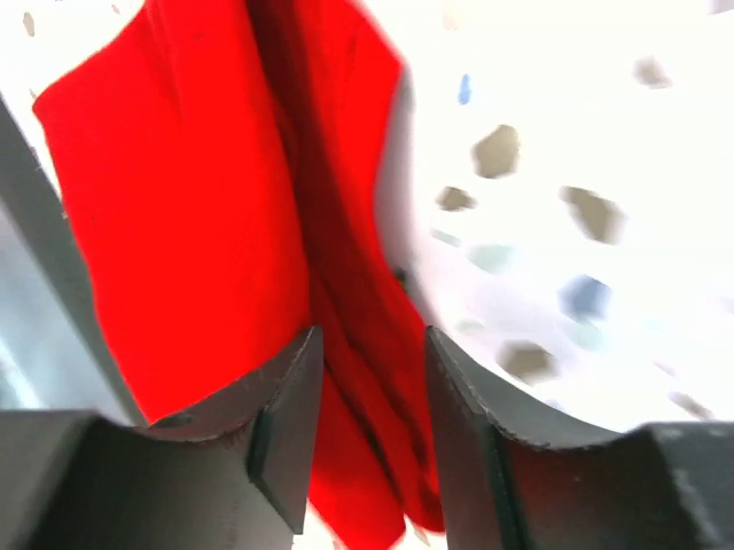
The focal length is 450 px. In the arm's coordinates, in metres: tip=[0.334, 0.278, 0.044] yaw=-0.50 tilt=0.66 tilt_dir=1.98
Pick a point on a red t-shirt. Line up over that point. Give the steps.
Red t-shirt: pixel (173, 195)
Spot straight below the gripper: (401, 309)
Gap right in the picture ≈ -0.110 m
Gap up in the picture ≈ 0.028 m
Picture right, in the arm's axes = (cos(yaw), sin(yaw)) = (cos(-0.50), sin(-0.50)) = (0.878, -0.479)
Picture up, in the arm's axes = (-sin(yaw), cos(yaw)) = (0.479, 0.878)
Move = gap right * picture right + gap up * picture up = -0.110 * (0.878, -0.479) + 0.028 * (0.479, 0.878) = (-0.083, 0.077) m
Target = tip + move = (0.334, 0.278) + (-0.083, 0.077) = (0.251, 0.355) m
Distance to move = sqrt((-0.083)^2 + 0.077^2) = 0.113 m
Lined up to begin with (within 0.02 m)? 0.113 >= 0.02, so no
